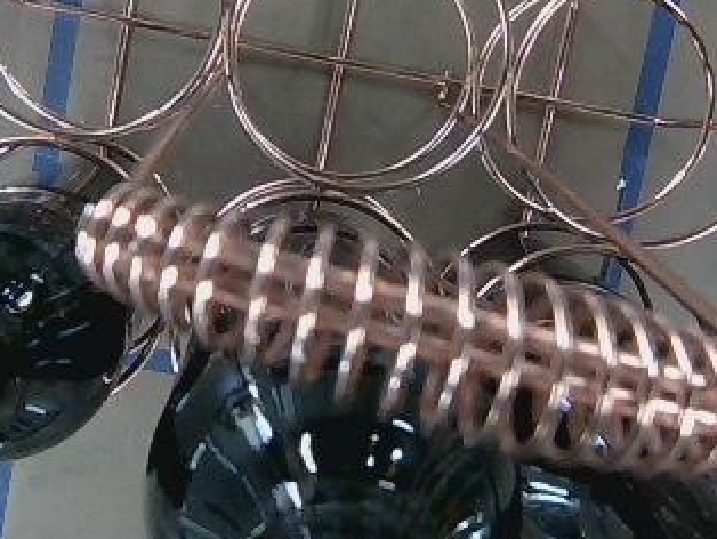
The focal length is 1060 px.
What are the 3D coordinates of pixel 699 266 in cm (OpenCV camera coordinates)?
(14.1, -0.2, 44.8)

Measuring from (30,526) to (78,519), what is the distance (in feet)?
0.07

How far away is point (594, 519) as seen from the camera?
26.8 centimetres

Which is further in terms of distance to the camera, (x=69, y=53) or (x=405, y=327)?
(x=69, y=53)

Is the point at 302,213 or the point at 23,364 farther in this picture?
the point at 302,213

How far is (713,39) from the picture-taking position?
0.43 m

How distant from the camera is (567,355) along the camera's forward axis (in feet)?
0.41

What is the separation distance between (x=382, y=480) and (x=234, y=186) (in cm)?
27.0

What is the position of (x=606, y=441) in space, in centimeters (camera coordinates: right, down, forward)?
(2.9, 2.0, 12.8)

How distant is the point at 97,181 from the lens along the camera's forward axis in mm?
333

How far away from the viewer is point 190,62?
0.42 metres

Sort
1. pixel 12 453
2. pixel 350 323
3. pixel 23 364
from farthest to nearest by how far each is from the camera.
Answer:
pixel 12 453 → pixel 23 364 → pixel 350 323

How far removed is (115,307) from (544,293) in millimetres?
163

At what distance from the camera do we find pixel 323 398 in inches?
7.13

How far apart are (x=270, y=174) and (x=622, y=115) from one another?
0.14 m

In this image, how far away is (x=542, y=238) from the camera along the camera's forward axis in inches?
17.20

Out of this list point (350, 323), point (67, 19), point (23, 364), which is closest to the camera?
point (350, 323)

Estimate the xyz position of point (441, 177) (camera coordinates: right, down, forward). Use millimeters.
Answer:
(34, -38, 432)

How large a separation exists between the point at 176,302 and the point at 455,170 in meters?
0.33

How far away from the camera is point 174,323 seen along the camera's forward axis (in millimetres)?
118

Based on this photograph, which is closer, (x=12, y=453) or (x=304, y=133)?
(x=12, y=453)

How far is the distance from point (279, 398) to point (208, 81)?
0.757 feet

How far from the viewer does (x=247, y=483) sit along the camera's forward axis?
0.582 feet
